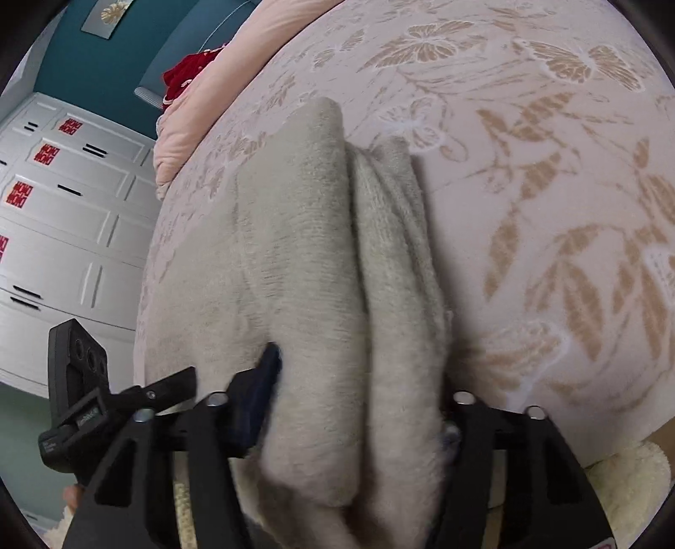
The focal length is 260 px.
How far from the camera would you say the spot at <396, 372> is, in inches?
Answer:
3.3 in
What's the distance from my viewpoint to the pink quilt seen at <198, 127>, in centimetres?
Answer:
76.1 cm
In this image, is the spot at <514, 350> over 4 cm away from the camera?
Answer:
yes
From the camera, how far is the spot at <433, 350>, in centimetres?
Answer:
8.6 cm
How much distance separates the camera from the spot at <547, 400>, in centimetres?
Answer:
7.5 cm
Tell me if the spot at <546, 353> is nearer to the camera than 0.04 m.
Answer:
no
